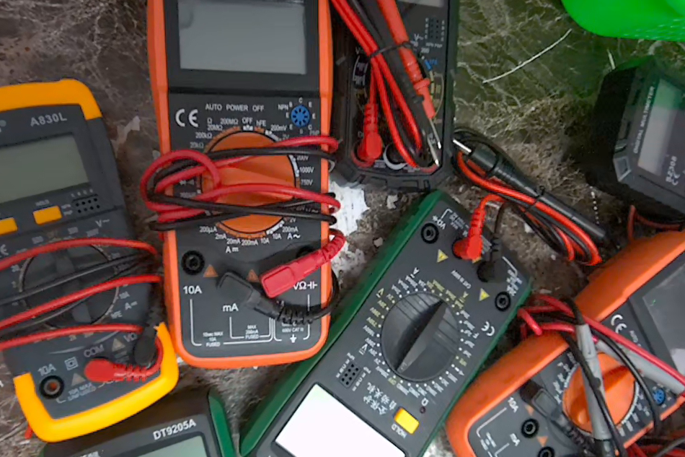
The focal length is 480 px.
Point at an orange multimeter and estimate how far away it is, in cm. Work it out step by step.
Pixel: (236, 185)
Endpoints: (152, 163), (332, 153)
Size in pixels = sqrt((332 - 152)^2 + (163 - 153)^2) = 180 px
Actual size ≈ 7.8 cm
Distance from the camera = focal length * actual size / size in pixels = 480 * 7.8 / 180 = 20.8 cm
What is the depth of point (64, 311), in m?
0.196
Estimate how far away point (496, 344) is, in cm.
26.9
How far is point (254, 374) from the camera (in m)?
0.266
